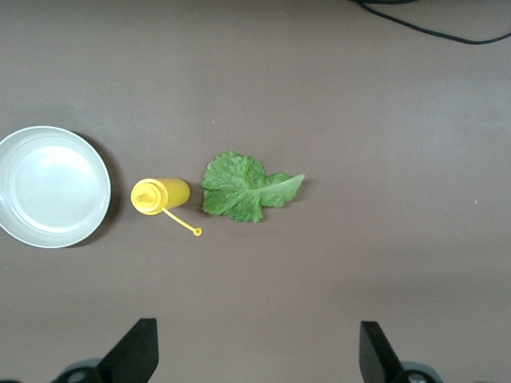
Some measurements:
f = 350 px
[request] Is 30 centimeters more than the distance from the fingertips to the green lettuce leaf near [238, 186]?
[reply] no
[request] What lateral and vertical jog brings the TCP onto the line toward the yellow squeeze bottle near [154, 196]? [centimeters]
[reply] left 15.1 / up 3.6
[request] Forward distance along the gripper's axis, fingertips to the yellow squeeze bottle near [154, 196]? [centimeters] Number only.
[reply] 28.0
